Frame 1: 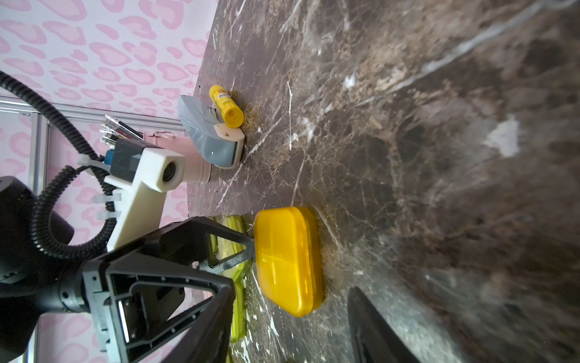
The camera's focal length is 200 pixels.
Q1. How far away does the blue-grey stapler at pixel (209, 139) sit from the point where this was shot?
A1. 23.7 cm

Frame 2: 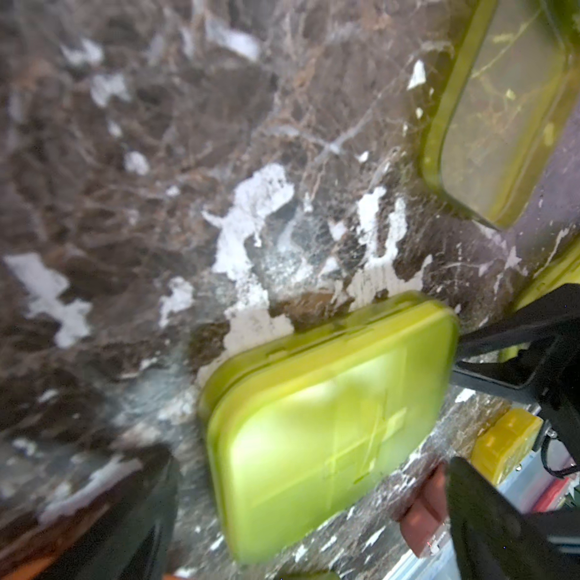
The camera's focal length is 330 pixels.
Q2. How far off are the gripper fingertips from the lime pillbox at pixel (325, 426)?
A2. 1.3 cm

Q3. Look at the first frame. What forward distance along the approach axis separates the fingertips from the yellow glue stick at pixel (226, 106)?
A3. 20.6 cm

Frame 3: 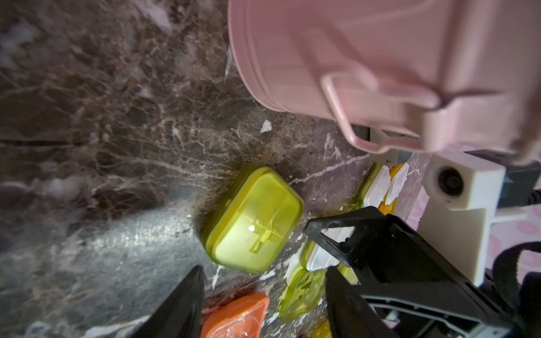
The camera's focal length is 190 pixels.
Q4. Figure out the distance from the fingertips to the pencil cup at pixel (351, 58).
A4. 9.4 cm

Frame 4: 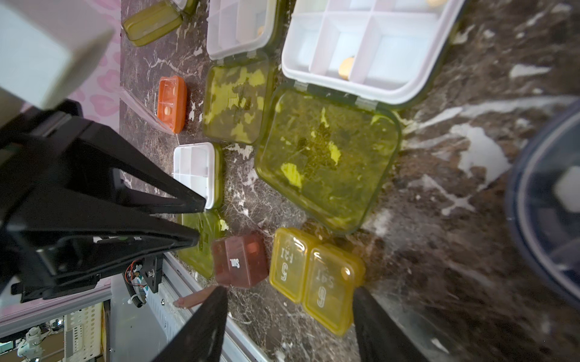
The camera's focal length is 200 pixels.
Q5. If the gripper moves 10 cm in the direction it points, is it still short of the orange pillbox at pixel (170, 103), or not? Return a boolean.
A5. true

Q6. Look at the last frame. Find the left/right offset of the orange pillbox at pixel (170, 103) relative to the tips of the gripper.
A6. left by 15.7 cm

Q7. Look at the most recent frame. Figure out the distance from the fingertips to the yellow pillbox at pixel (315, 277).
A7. 2.8 cm

